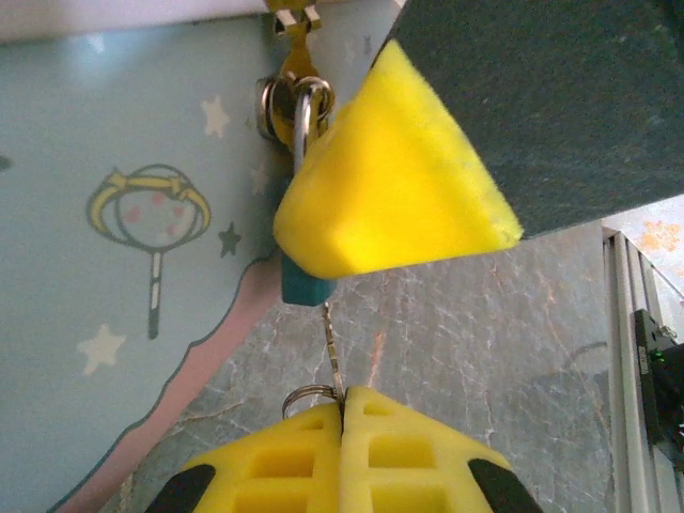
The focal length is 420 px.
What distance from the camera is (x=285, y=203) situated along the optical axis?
0.07 metres

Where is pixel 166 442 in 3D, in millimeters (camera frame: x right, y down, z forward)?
(-58, 63, 142)

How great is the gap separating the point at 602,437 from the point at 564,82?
1.097ft

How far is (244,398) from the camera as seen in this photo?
166mm

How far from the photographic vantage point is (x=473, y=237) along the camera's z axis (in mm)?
64

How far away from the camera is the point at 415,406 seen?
215 millimetres

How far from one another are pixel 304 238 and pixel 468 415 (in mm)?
202

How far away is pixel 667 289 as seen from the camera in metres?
0.64

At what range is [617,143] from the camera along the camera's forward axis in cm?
5.7

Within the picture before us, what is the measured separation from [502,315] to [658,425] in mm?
185

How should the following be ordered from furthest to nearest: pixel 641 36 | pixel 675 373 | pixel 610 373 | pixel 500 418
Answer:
pixel 675 373, pixel 610 373, pixel 500 418, pixel 641 36

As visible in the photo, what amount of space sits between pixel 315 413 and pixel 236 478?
2.3cm

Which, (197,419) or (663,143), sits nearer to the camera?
(663,143)

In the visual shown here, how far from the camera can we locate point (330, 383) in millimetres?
193

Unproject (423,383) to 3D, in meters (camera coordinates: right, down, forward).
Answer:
(0.047, 0.068, 0.228)

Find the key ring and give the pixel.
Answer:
[308, 398]

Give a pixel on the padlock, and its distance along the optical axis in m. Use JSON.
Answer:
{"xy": [302, 286], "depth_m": 0.085}

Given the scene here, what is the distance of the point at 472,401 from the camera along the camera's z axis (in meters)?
0.24

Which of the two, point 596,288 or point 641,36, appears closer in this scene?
point 641,36
